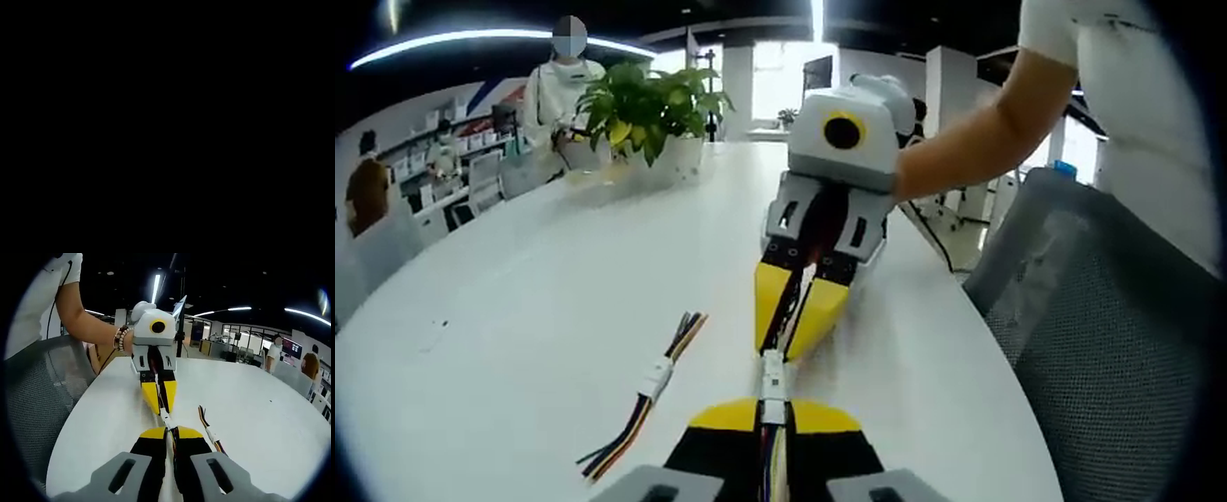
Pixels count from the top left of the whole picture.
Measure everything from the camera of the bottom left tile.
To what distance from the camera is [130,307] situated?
4693mm

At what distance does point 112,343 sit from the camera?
242mm

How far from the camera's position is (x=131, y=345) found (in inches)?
8.73

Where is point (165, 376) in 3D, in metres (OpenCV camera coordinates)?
(-0.006, -0.005, 0.174)

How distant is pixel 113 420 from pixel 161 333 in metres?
0.178

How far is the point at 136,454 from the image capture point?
2.35 inches

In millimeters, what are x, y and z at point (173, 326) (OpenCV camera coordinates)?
(6, -91, 174)

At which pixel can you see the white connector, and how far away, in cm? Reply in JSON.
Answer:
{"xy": [165, 419], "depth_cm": 13.7}

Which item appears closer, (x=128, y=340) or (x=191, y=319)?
(x=128, y=340)

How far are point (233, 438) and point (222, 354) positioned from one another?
16.782 feet

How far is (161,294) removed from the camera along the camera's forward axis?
3.674 meters

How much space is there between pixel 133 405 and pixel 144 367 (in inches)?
3.71

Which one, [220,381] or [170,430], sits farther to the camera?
[220,381]

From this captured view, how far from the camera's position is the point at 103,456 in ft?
0.335

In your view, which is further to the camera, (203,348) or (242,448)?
(203,348)

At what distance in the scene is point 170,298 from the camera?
409.0 cm

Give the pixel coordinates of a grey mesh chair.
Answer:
[36,403]

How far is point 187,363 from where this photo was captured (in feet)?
1.822

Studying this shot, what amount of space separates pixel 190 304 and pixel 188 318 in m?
0.907
